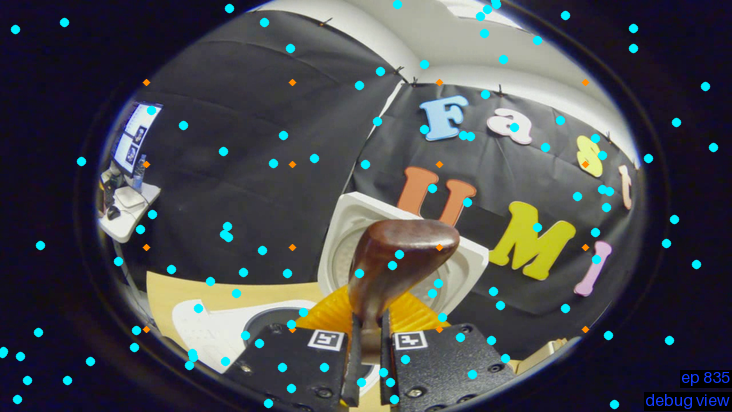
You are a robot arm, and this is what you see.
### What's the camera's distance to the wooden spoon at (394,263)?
Approximately 6.2 cm.

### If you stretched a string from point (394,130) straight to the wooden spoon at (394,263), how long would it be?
Approximately 93.3 cm.

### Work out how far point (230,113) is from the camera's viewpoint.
Approximately 53.5 cm.

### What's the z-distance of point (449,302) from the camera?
Approximately 19.1 cm.

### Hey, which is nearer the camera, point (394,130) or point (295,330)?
Point (295,330).

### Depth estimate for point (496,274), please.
Approximately 58.0 cm.

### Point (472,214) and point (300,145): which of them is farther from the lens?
Point (300,145).

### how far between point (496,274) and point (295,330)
Approximately 80.5 cm.

